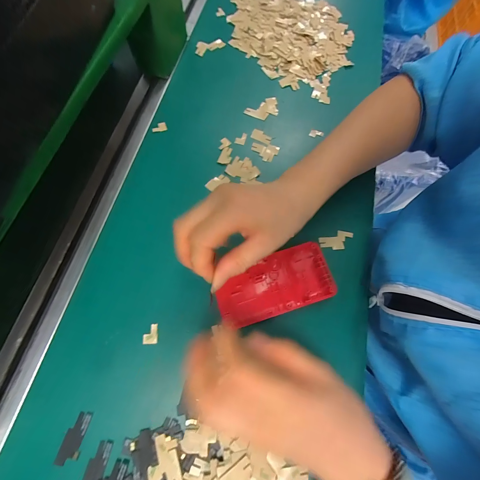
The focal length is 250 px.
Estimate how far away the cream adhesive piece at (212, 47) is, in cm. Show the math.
Edges: (195, 53), (223, 41)
Real size ≈ 4.7 cm
Size in the image = sqrt((223 - 195)^2 + (53 - 41)^2) = 30 px
Distance = focal length * real size / size in the image = 250 * 4.7 / 30 = 39.2 cm
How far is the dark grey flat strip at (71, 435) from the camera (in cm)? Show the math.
Edges: (84, 411), (63, 465)
Real size ≈ 5.0 cm
Size in the image = sqrt((84 - 63)^2 + (465 - 411)^2) = 58 px
Distance = focal length * real size / size in the image = 250 * 5.0 / 58 = 21.6 cm
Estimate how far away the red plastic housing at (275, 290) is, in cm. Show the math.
Edges: (216, 304), (328, 266)
Real size ≈ 12.4 cm
Size in the image = sqrt((328 - 216)^2 + (304 - 266)^2) = 118 px
Distance = focal length * real size / size in the image = 250 * 12.4 / 118 = 26.3 cm
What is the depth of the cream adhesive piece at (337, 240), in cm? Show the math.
Edges: (319, 238), (351, 238)
Real size ≈ 3.8 cm
Size in the image = 351 - 319 = 32 px
Distance = focal length * real size / size in the image = 250 * 3.8 / 32 = 29.7 cm
